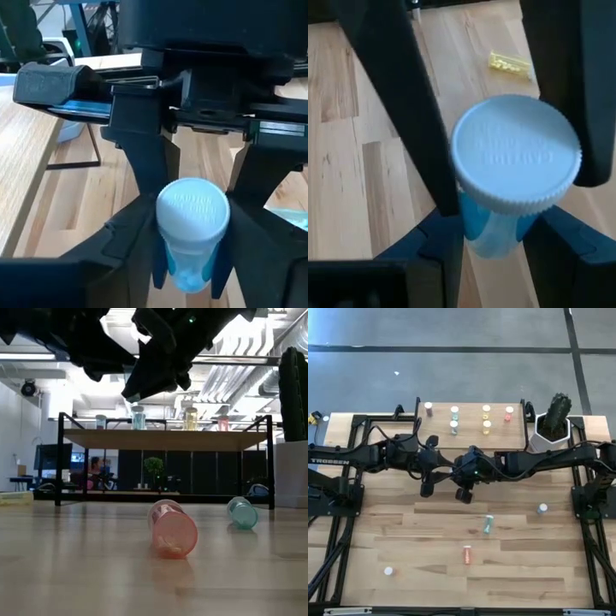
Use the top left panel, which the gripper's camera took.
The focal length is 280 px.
What's the distance from my viewpoint to the blue bottle seen at (191, 224)?
3.5 inches
